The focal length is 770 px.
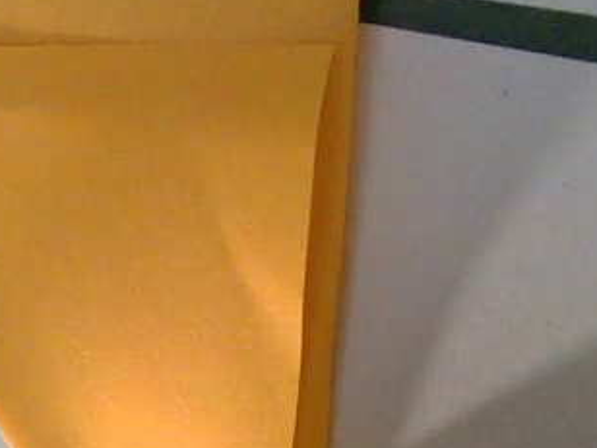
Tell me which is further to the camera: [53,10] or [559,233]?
[53,10]

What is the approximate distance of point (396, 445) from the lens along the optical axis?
81 millimetres

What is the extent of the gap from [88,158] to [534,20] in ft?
0.169

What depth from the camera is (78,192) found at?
0.310 feet

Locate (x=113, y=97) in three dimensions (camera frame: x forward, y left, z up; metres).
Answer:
(0.093, 0.022, 0.015)

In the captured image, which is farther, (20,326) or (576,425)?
(20,326)

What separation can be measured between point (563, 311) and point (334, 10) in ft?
0.125

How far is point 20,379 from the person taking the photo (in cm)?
9.8

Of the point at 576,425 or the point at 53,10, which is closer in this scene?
the point at 576,425

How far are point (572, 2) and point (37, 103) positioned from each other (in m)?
0.062

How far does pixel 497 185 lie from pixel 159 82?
0.130ft

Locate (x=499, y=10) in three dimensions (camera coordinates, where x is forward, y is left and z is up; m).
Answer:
(0.079, -0.019, 0.020)

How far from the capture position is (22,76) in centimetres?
9.9

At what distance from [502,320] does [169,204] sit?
0.128 ft

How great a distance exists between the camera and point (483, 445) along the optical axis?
0.257 ft

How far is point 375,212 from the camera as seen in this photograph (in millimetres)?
83

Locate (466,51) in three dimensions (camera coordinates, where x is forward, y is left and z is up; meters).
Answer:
(0.080, -0.016, 0.016)

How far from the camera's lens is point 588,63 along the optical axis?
0.251 feet

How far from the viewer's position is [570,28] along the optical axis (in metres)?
0.077

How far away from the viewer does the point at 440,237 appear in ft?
0.264
